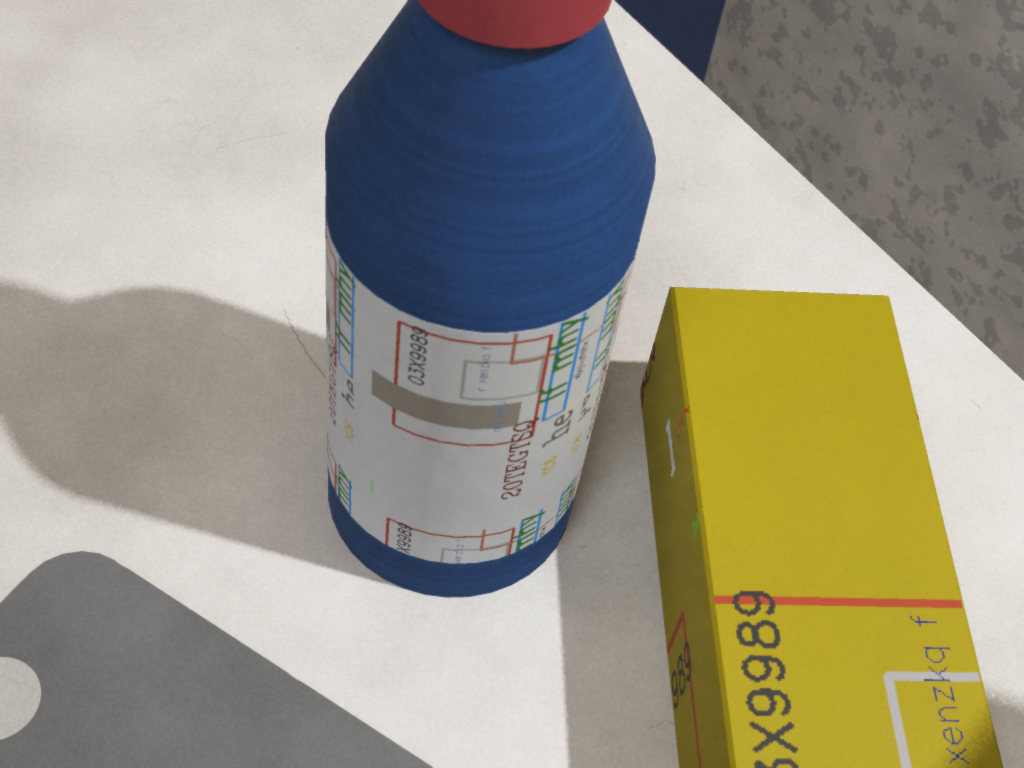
<question>Which is the far one, pixel 994,705 or pixel 571,394?</question>
<answer>Pixel 994,705</answer>
<question>dist pixel 509,161 to pixel 428,97?</question>
<answer>15 millimeters</answer>
<question>How far is pixel 187,462 beyond pixel 428,97 as seen from the camera?</question>
<answer>108 millimeters</answer>
<question>Ranking pixel 509,161 and pixel 745,618 by distance from the camera, which comes out farther?</question>
<answer>Pixel 745,618</answer>
<question>Distance from camera to pixel 372,238: does it exceed 500 millimeters?</question>
<answer>No</answer>
